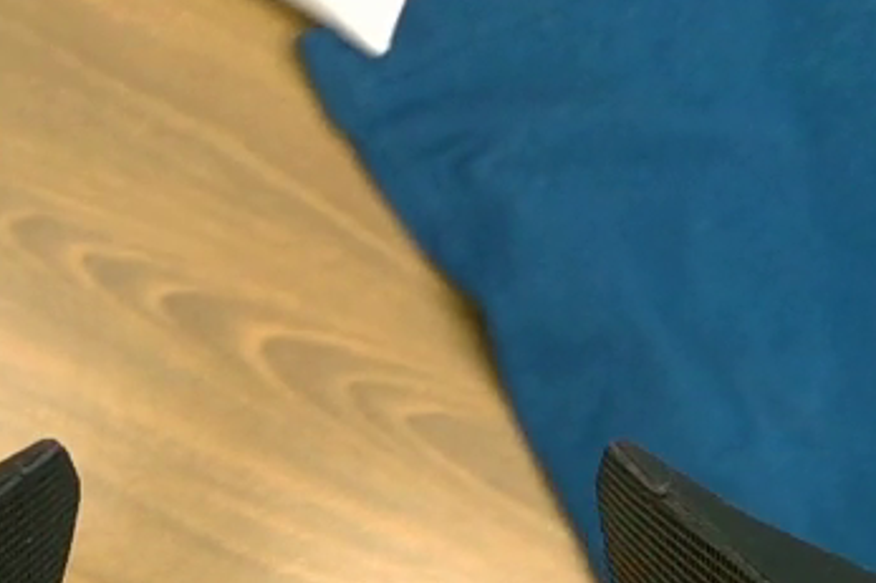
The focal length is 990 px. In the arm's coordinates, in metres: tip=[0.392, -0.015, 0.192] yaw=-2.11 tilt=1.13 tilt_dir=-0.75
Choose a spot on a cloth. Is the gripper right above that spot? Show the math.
Cloth: at (796, 210)
Where the gripper would land: (133, 514)
Error right in the picture: about 0.274 m
Error up in the picture: about 0.131 m
Picture right, in the arm's axes = (cos(yaw), sin(yaw)) = (cos(-2.11), sin(-2.11)) = (-0.513, -0.858)
Picture up, in the arm's axes = (-sin(yaw), cos(yaw)) = (0.858, -0.513)
Move = error right * picture right + error up * picture up = 0.274 * (-0.513, -0.858) + 0.131 * (0.858, -0.513) = (-0.028, -0.302) m
New position = tip + move = (0.392, -0.015) + (-0.028, -0.302) = (0.364, -0.317) m
Distance to move = sqrt((-0.028)^2 + (-0.302)^2) = 0.303 m
Lined up (within 0.02 m)? 0.303 >= 0.02, so no
